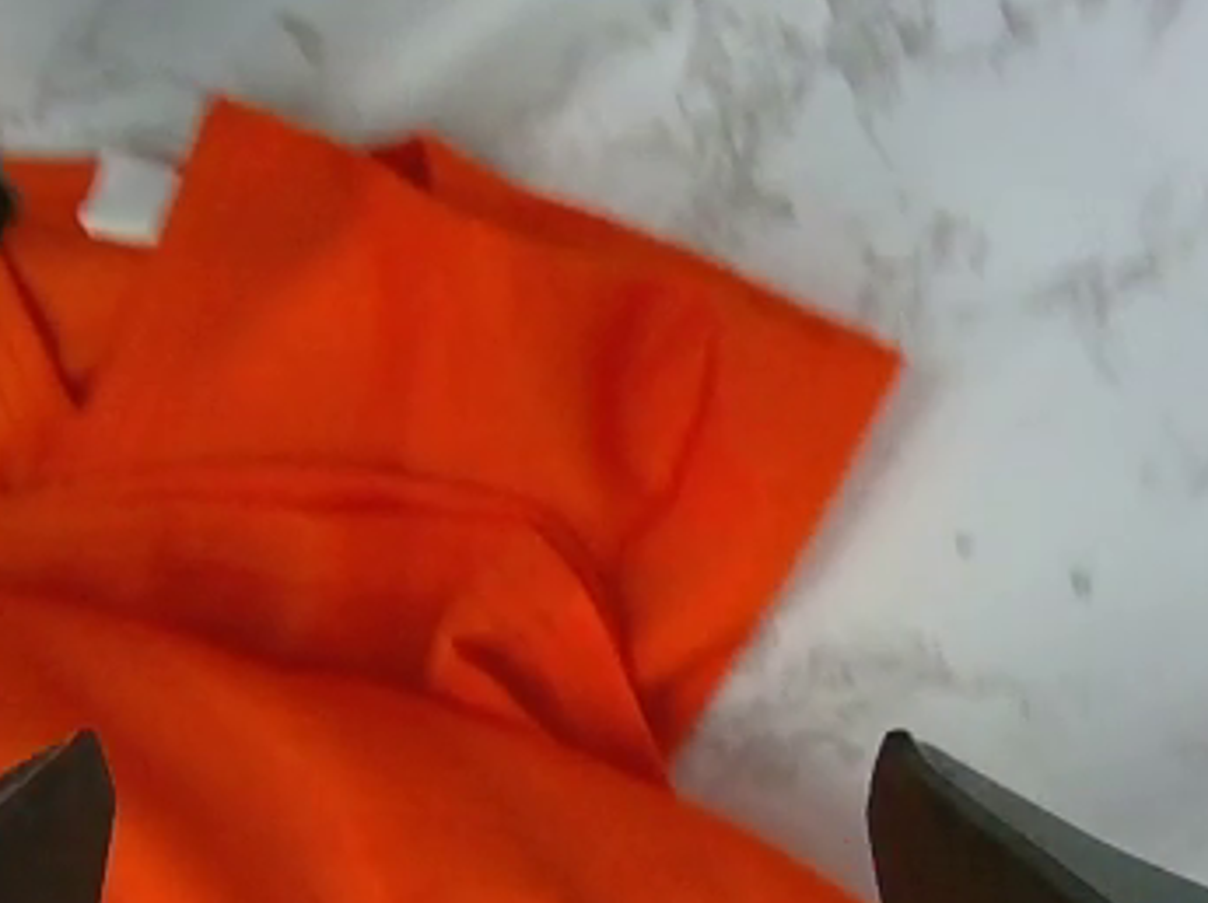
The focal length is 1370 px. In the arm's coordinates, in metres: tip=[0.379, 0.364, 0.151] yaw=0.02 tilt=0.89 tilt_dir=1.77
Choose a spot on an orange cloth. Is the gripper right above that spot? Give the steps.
Orange cloth: pixel (386, 495)
Spot straight below the gripper: (624, 708)
Offset right in the image ~ -0.047 m
Offset up in the image ~ 0.042 m
Image right, in the arm's axes = (cos(yaw), sin(yaw)) = (cos(0.02), sin(0.02)) = (1.000, 0.020)
Image up, in the arm's axes = (-sin(yaw), cos(yaw)) = (-0.020, 1.000)
Move = offset right * image right + offset up * image up = -0.047 * (1.000, 0.020) + 0.042 * (-0.020, 1.000) = (-0.048, 0.041) m
Goal = tip + move = (0.379, 0.364) + (-0.048, 0.041) = (0.331, 0.405) m
Length of the move = sqrt((-0.048)**2 + 0.041**2) = 0.063 m
Lined up (within 0.02 m)? 0.063 >= 0.02, so no
